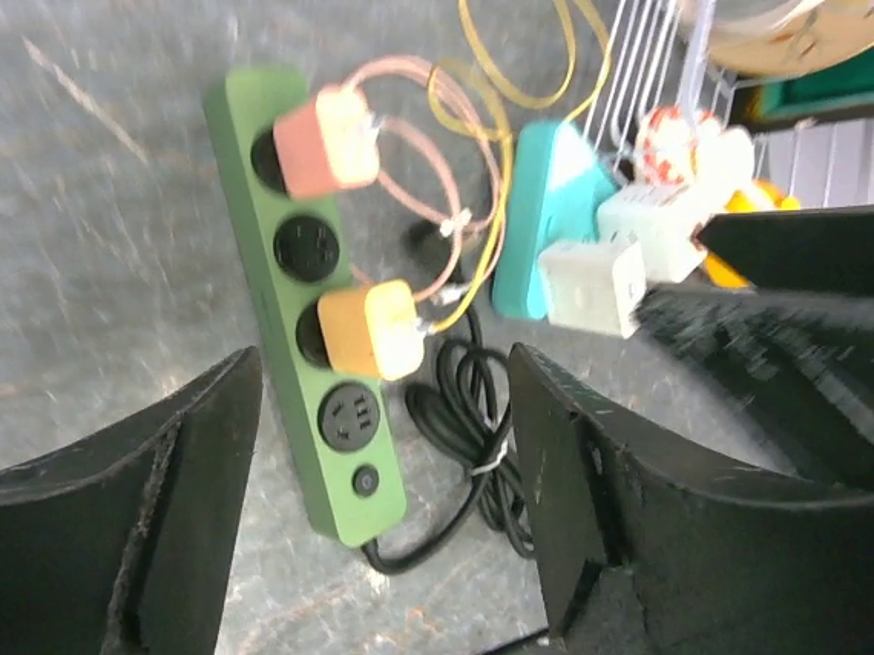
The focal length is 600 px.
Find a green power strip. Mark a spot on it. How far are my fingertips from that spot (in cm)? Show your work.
Where the fingertips would meet: pixel (385, 364), depth ≈ 14.9 cm
Green power strip: pixel (289, 240), depth ≈ 29.8 cm
Forward = object depth - fingertip depth = 29.8 - 14.9 = 14.9 cm
Right of the fingertips ≈ -4.9 cm
Down from the fingertips ≈ -4.3 cm
Distance = √(forward² + right² + down²) = √(14.9² + (-4.9)² + (-4.3)²) = 16.3 cm
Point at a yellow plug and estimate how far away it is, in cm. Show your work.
Position in the image: (368, 321)
Edge pixels: (363, 285), (381, 378)
Apparent size = √((381 - 363)² + (378 - 285)²) = 95 px
Real size ≈ 4.4 cm
Distance = focal length × real size / apparent size = 600 × 4.4 / 95 = 27.8 cm
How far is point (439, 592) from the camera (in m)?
0.374
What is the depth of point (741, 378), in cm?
15.2
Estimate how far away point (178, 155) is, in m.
0.299
